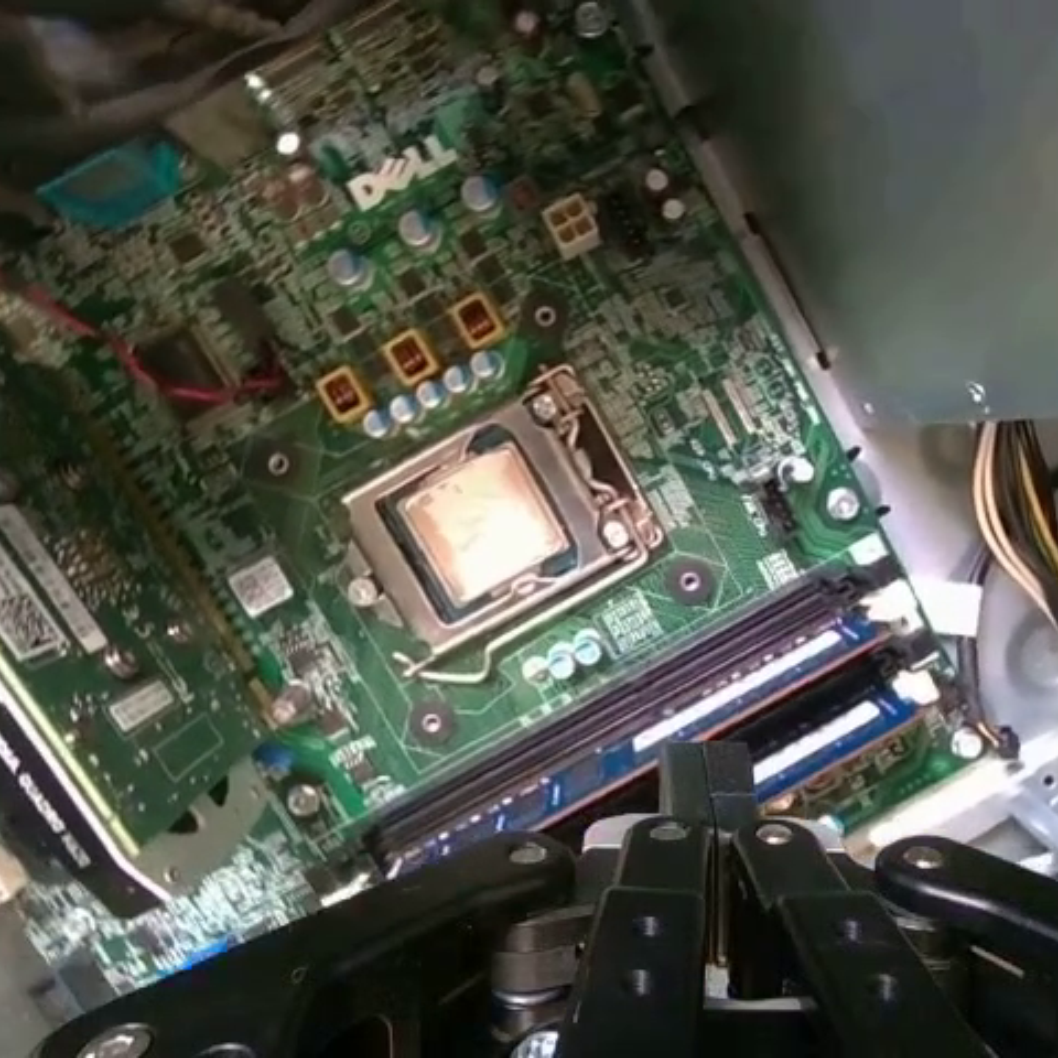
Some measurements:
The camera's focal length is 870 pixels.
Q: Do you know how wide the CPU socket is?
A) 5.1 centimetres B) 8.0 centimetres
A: A) 5.1 centimetres
